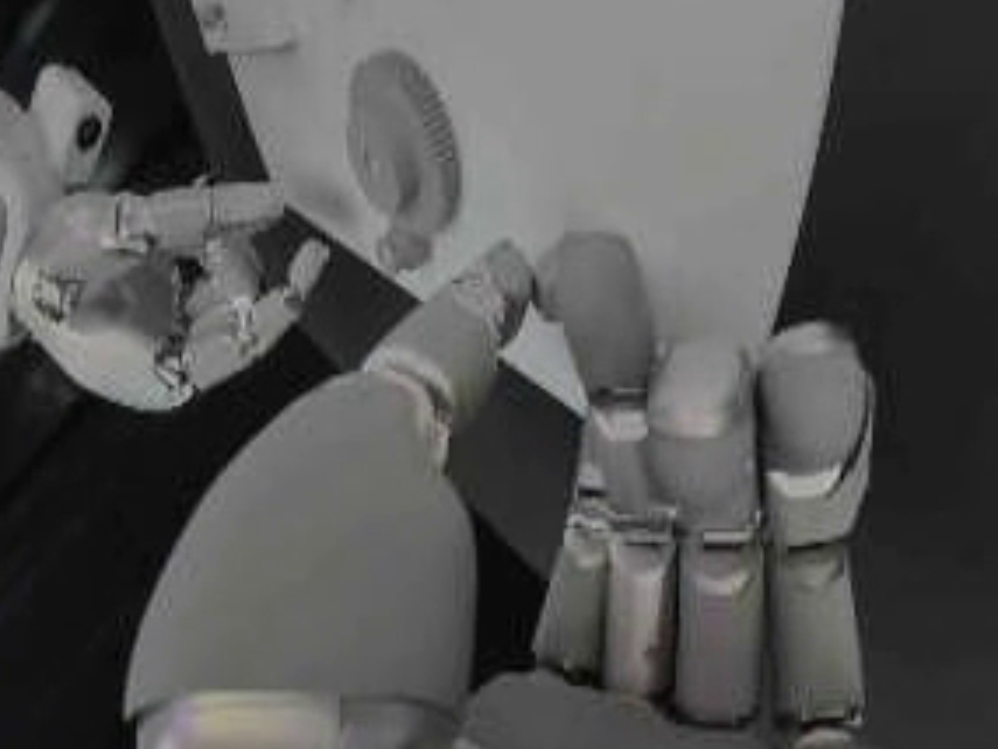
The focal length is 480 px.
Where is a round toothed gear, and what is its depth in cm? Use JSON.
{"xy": [400, 134], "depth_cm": 15.7}
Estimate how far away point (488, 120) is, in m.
0.14
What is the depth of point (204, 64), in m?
0.35
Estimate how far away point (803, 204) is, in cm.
9.3
